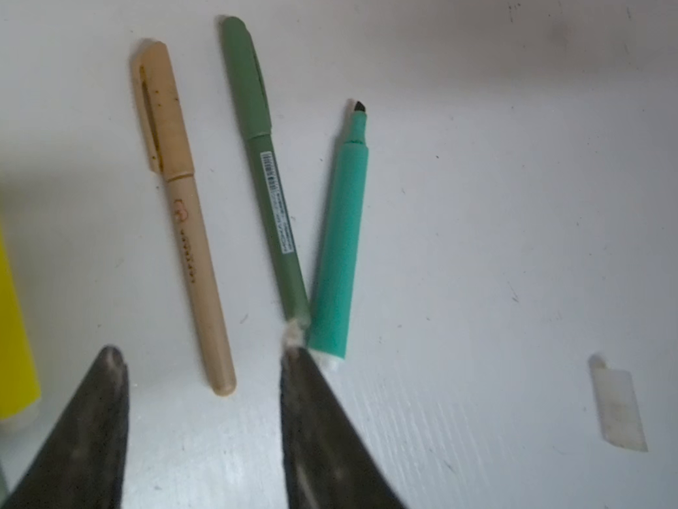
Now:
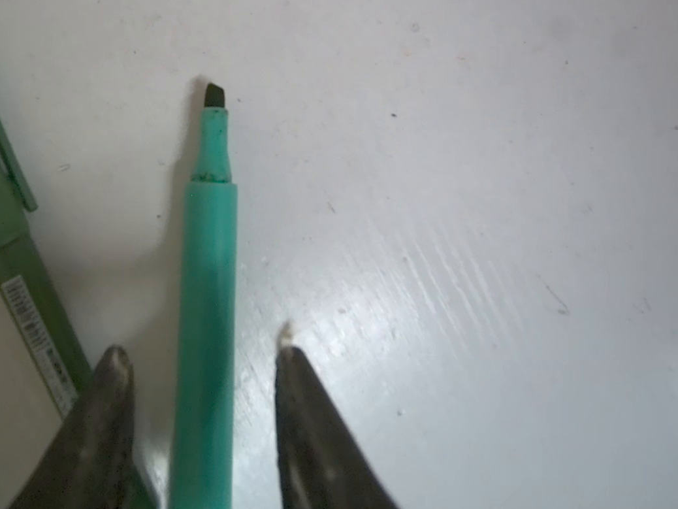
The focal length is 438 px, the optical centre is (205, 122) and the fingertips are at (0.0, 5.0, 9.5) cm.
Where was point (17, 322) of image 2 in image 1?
[264, 175]
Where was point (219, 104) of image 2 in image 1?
[362, 110]
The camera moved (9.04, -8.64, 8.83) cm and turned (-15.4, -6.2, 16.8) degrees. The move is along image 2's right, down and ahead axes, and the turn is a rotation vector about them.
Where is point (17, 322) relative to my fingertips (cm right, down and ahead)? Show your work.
In image 1: (264, 175)
Lens distortion: small
Without the rotation = (264, 175) rotated by (15.4, 6.2, -16.8) degrees = (309, 31)
Shift in x = 309 - 17 = 292 px
Pixels from centre = 309 - 205 = 104 px
Depth = (focal length * move right - pixels from centre * move ahead) / shift = (438 * 9.04 - 104 * 8.83) / 292 = (3959.52 - 918.32) / 292 = 3041.2 / 292 = 10.4 cm
Right of the camera: about -4.5 cm
Down from the camera: about 4.4 cm
Offset = (right, down, depth) - fingertips = (-4.5, 4.4, 10.4) - (0.0, 5.0, 9.5) = (-4.5, -0.6, 0.9) cm
Between the fingers? maybe
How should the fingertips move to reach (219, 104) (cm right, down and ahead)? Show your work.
In image 1: (362, 110)
Lens distortion: small
Without the rotation = (362, 110) rotated by (15.4, 6.2, -16.8) degrees = (399, -72)
Shift in x = 399 - 219 = 180 px
Pixels from centre = 399 - 205 = 194 px
Depth = (focal length * move right - pixels from centre * move ahead) / shift = (438 * 9.04 - 194 * 8.83) / 180 = (3959.52 - 1713.02) / 180 = 2246.5 / 180 = 12.5 cm
Right of the camera = (x - centre x) * depth / focal length = (219 - 205) * 12.5 / 438 = 0.4 cm
Down from the camera = (y - centre y) * depth / focal length = (104 - 122) * 12.5 / 438 = -0.5 cm
Offset = (right, down, depth) - fingertips = (0.4, -0.5, 12.5) - (0.0, 5.0, 9.5) = (0.4, -5.5, 3.0) cm
Between the fingers? no
